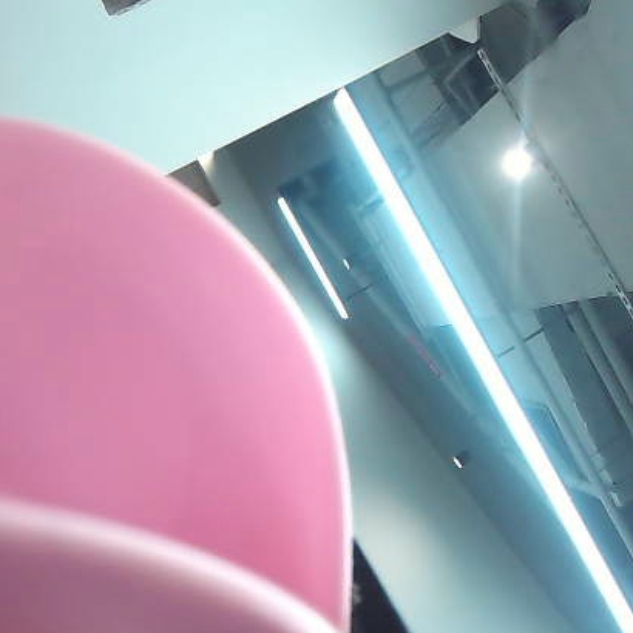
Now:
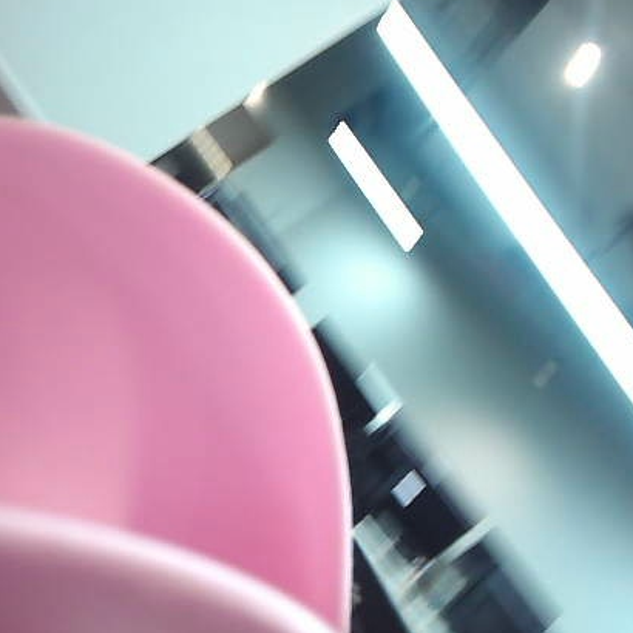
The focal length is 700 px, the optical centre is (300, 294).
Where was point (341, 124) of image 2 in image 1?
[282, 196]
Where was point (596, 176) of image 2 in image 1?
[521, 273]
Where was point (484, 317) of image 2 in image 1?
[408, 398]
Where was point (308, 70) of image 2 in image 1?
[257, 143]
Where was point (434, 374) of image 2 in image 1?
[356, 452]
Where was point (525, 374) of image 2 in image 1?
[444, 459]
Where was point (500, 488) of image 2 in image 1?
[413, 574]
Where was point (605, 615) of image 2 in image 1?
out of view
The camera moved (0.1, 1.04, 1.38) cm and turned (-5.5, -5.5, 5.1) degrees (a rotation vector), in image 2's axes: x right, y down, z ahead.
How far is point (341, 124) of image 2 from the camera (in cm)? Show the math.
Match in image 1: (282, 196)
Lens distortion: small
Corrected for the turn = (282, 196) rotated by (5.5, 5.5, -5.1) degrees = (338, 125)
Parallax in x = 338 - 341 = -3 px, too small to triangulate
Depth by eye ~ 604.2 cm
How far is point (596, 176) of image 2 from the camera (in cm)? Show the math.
Match in image 1: (521, 273)
Lens distortion: small
Corrected for the turn = (521, 273) rotated by (5.5, 5.5, -5.1) degrees = (594, 180)
Parallax in y = 180 - 176 = 4 px, too small to triangulate
Depth by eye ~ 348.2 cm
